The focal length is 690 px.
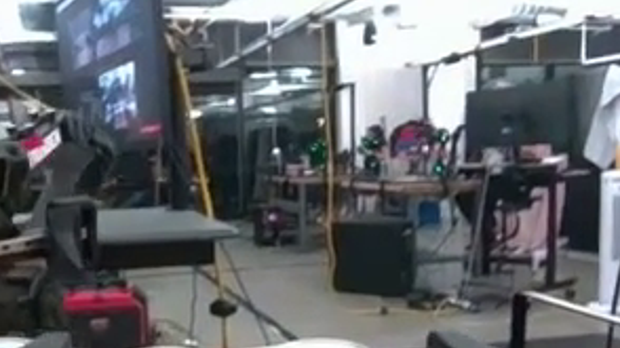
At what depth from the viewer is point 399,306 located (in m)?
4.388

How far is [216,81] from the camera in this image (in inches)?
219.77

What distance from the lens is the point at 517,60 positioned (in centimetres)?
569.8

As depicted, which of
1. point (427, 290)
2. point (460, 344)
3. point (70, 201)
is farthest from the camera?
point (427, 290)

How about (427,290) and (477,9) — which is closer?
(427,290)

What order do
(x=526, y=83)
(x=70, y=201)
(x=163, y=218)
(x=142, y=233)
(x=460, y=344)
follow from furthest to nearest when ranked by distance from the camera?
1. (x=526, y=83)
2. (x=163, y=218)
3. (x=142, y=233)
4. (x=70, y=201)
5. (x=460, y=344)

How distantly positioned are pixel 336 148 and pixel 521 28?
1.638 m

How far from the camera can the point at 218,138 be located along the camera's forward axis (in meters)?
5.595

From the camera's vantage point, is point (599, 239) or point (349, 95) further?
point (349, 95)

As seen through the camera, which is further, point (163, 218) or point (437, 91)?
point (437, 91)

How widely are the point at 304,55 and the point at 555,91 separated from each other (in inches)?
72.31

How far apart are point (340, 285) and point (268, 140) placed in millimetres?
1433

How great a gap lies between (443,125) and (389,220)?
4.211 ft

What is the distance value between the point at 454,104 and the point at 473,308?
6.155 feet

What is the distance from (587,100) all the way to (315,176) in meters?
1.968

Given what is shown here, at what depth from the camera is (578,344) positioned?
3.695 meters

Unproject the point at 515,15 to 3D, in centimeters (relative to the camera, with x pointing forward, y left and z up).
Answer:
(572.5, -153.4, 119.3)

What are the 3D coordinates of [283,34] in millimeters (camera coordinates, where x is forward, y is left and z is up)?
(5527, 232, 1078)

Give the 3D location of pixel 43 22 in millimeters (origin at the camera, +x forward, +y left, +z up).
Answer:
(4915, 1967, 1125)

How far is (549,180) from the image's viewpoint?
15.890 feet

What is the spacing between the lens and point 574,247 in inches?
206.71

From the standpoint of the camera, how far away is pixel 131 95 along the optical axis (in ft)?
4.108

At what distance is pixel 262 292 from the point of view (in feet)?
15.111
